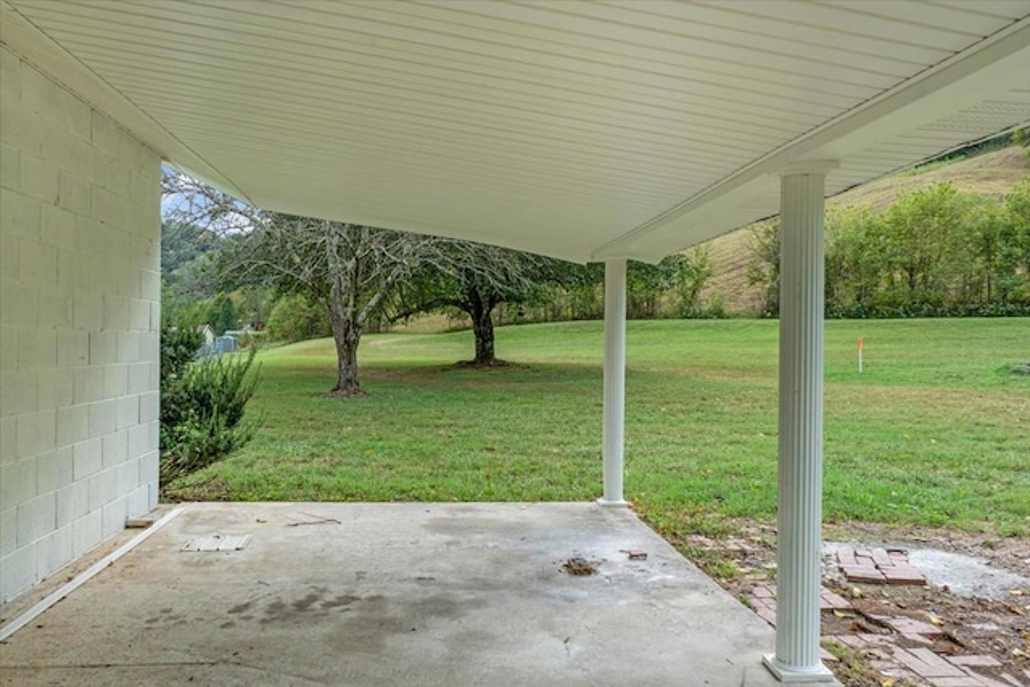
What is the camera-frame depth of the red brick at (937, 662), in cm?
352.3
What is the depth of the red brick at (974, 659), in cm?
362.7
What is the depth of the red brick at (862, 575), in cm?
495.7
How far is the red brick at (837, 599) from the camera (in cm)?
444.5
